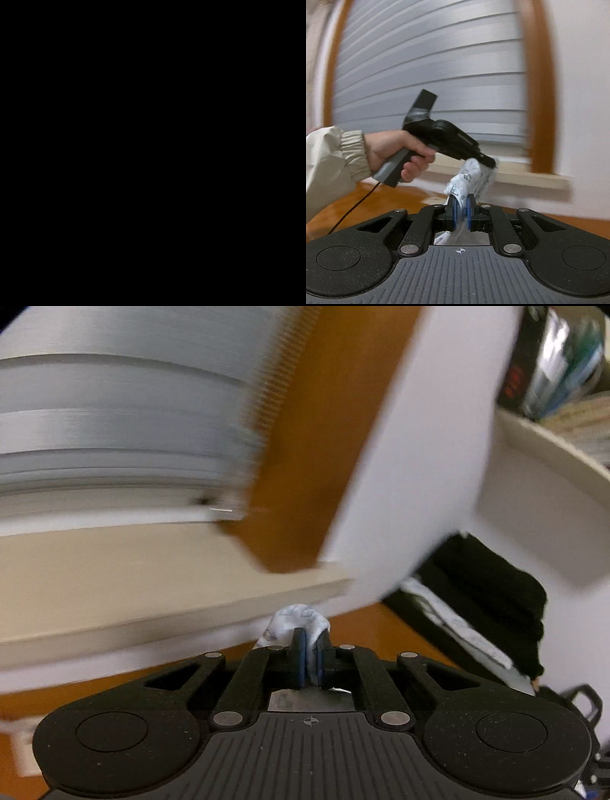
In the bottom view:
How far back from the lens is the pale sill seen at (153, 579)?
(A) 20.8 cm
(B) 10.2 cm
(A)
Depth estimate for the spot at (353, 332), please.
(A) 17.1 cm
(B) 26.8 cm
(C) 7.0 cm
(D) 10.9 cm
(A)
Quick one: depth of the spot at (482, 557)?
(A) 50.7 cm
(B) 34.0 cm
(A)
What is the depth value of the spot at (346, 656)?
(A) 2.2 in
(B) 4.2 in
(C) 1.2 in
(B)
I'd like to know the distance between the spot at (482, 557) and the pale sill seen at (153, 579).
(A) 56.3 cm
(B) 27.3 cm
(A)
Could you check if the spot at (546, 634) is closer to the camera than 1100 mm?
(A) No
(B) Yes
(B)
